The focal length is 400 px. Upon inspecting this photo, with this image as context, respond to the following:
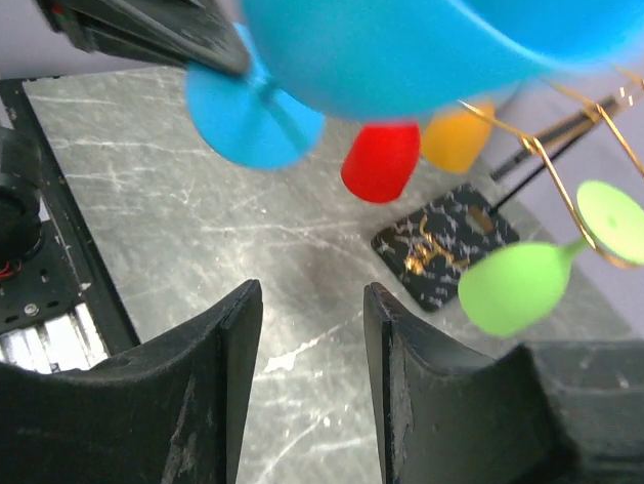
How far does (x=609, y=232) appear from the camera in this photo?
0.307 meters

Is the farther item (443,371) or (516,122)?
(516,122)

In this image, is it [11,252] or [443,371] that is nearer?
[443,371]

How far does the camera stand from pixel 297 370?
46.8 centimetres

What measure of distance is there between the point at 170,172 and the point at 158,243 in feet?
0.371

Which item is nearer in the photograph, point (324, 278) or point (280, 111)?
point (280, 111)

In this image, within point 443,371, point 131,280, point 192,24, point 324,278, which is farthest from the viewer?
point 324,278

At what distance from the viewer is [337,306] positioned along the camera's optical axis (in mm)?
529

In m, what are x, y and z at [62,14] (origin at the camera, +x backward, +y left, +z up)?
(-0.185, 0.119, 0.104)

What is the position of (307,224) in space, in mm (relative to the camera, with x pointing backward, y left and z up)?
(-584, 21, 26)

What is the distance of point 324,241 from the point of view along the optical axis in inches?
22.67

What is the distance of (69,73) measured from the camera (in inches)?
23.94

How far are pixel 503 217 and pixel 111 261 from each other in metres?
0.617

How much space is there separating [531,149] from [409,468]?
13.25 inches

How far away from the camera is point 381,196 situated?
0.471 m

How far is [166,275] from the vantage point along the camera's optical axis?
18.77 inches

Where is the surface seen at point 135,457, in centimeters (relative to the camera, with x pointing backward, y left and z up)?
(-6.1, 2.8, -3.3)

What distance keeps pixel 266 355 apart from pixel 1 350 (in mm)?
257

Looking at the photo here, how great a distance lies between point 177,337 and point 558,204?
2.612 ft

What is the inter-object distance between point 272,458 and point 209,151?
1.365ft

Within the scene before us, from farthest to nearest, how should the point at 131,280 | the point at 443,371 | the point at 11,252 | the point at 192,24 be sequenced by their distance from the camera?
the point at 131,280, the point at 11,252, the point at 192,24, the point at 443,371

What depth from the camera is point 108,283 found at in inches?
17.90

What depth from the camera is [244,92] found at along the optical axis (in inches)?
7.82
